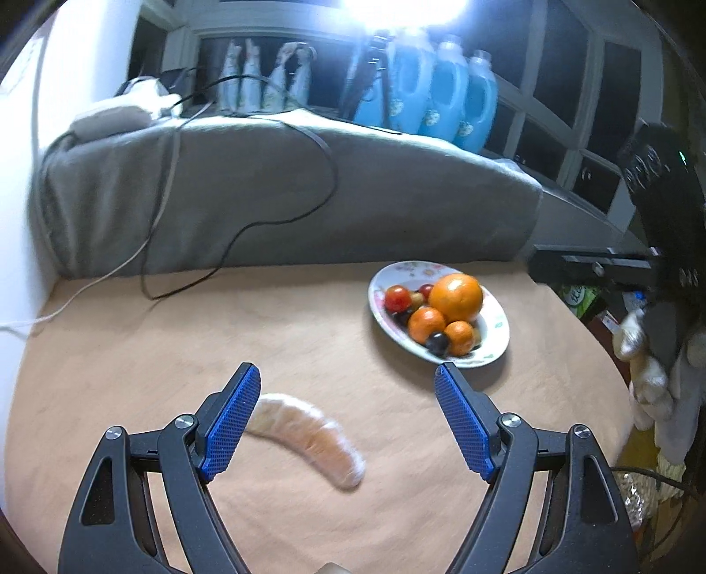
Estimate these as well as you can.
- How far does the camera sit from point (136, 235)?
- That's 10.3 inches.
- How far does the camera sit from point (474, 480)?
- That's 6.7 inches.
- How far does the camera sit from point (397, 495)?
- That's 6.3 inches.
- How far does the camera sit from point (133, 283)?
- That's 10.9 inches.
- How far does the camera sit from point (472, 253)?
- That's 17.7 inches.
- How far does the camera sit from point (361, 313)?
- That's 12.4 inches.
